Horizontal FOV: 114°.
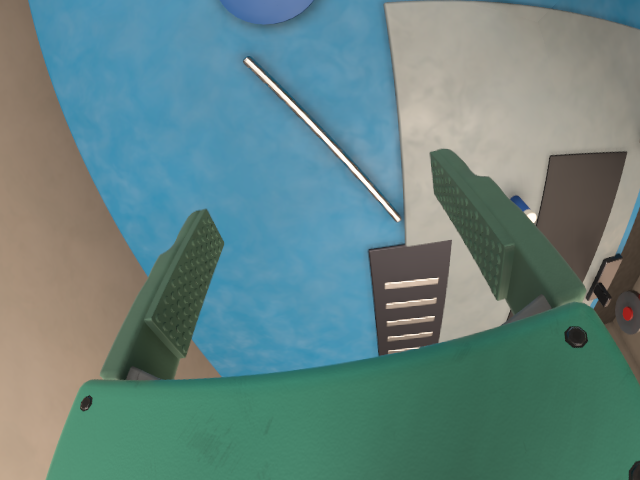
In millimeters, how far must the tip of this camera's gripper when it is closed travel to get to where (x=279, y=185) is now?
267

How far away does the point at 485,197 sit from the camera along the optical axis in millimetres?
93

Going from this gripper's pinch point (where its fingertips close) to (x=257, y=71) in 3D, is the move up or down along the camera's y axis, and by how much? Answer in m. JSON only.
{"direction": "up", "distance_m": 0.159}

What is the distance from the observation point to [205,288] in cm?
13.0

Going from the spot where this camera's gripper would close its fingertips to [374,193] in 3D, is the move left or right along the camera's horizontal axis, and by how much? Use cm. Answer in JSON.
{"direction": "right", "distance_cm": 6.8}

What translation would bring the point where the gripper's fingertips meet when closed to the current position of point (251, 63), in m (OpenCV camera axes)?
(-0.071, -0.166, 0.152)

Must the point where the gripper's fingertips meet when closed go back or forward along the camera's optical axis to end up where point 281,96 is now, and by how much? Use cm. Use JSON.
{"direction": "forward", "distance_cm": 17.6}

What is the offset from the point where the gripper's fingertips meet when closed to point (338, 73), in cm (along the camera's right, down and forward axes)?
(2.0, -16.2, 17.3)

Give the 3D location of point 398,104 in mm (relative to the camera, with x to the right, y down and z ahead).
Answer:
(88, -152, 332)

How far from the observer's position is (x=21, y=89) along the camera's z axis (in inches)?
22.23

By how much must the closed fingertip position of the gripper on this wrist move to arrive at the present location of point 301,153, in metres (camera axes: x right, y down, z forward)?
(-0.022, -0.085, 0.231)

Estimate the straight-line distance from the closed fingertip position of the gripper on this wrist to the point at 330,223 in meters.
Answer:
0.29

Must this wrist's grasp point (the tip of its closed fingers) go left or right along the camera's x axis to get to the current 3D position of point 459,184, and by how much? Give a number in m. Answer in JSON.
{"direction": "right", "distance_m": 0.049}

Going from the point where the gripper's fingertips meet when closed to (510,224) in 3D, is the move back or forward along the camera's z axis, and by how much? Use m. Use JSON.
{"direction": "back", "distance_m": 0.066}

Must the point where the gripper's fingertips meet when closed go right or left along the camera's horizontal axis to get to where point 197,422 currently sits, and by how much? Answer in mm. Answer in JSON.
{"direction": "left", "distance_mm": 20}

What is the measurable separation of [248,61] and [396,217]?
0.866 feet

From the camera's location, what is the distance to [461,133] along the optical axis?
35.0 centimetres

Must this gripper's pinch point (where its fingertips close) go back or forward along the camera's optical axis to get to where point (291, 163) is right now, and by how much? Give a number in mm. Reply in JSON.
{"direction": "forward", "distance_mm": 239}
